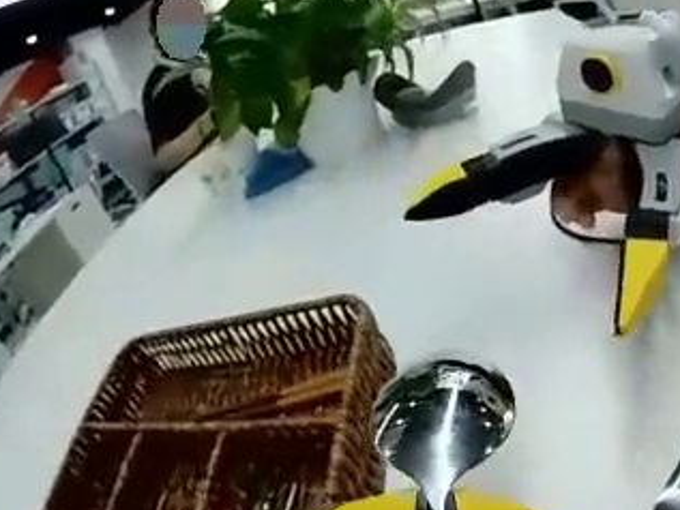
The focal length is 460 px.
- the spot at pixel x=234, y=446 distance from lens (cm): 20.4
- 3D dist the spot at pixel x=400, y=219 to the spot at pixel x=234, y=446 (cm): 21.3
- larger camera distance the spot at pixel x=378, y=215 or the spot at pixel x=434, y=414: spot at pixel x=378, y=215
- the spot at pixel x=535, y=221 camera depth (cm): 30.5
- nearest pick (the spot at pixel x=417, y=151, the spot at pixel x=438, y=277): spot at pixel x=438, y=277
